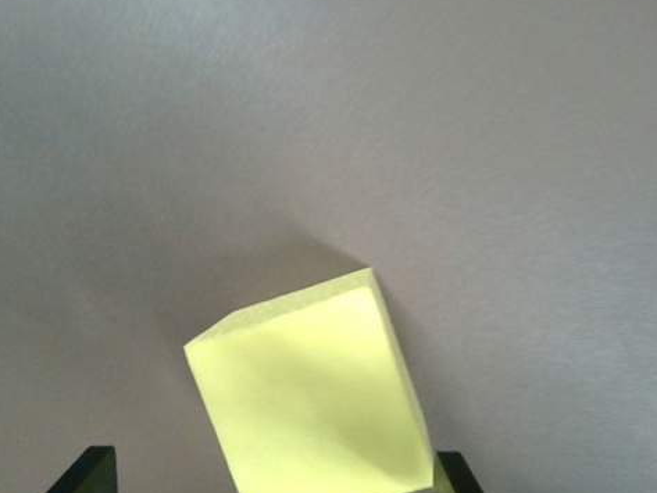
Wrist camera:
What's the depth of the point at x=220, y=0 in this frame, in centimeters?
Depth: 21.2 cm.
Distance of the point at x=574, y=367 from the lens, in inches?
Somewhere near 8.2 in.
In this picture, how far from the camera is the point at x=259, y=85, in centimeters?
The depth is 21.3 cm.
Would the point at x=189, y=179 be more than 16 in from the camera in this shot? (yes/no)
no
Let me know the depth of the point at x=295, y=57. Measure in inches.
It's about 8.3 in away.
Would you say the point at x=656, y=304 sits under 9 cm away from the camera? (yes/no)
no
